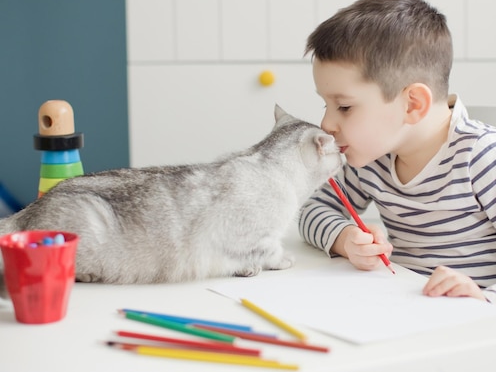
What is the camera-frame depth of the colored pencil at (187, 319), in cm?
164.3
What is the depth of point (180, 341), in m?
1.578
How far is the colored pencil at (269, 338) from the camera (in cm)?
159.4
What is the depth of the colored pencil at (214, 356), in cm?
155.2
